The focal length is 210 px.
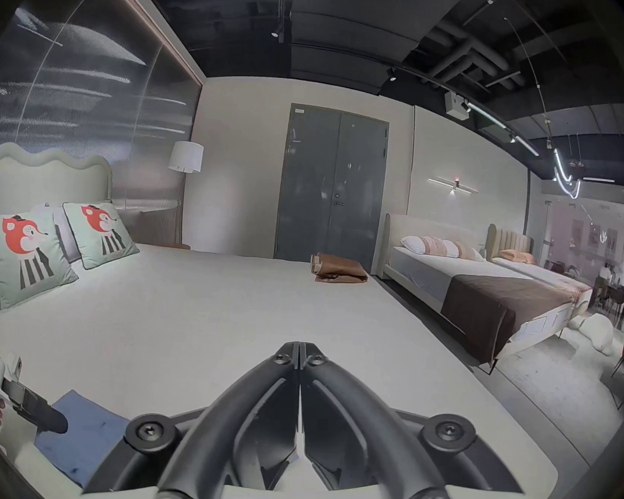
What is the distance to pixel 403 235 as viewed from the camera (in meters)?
2.845

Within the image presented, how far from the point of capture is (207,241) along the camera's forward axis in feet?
9.105

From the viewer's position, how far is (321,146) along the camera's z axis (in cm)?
273.5

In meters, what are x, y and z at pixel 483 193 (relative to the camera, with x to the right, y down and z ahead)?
(3.223, -1.058, 3.113)

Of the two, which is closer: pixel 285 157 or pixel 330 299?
pixel 330 299

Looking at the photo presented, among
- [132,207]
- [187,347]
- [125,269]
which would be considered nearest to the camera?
[187,347]

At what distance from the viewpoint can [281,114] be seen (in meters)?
2.579

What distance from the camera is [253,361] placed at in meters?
0.426

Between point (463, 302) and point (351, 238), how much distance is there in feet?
6.166

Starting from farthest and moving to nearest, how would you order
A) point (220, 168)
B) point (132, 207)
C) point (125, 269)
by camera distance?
point (220, 168)
point (132, 207)
point (125, 269)

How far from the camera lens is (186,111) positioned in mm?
2178

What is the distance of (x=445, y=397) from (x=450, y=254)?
2755 millimetres

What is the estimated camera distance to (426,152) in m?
2.883

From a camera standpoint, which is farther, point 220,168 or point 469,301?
point 220,168

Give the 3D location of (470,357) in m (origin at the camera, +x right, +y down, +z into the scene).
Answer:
(1.148, 0.770, 1.136)

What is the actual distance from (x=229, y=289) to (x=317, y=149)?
2510mm

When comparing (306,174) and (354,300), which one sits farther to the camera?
(306,174)

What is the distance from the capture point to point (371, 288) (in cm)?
101.5

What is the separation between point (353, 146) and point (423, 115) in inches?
56.42

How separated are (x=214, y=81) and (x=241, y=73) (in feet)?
1.368

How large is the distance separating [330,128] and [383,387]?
10.004ft

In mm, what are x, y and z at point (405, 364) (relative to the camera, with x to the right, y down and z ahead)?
(244, 293, 467)

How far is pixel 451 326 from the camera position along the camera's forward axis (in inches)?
60.25
